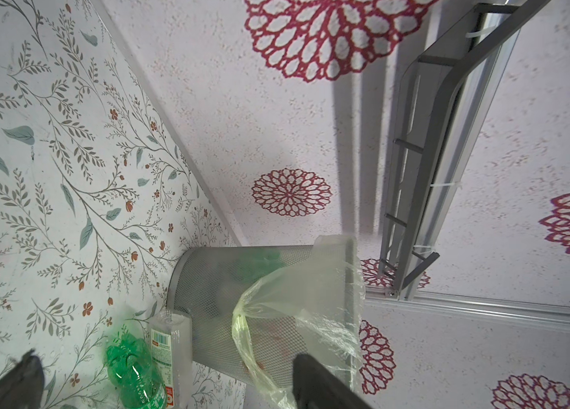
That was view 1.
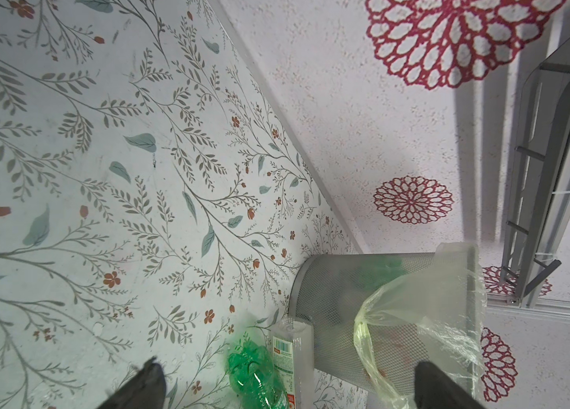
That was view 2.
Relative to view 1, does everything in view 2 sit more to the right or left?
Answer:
right
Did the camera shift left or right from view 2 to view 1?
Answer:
right
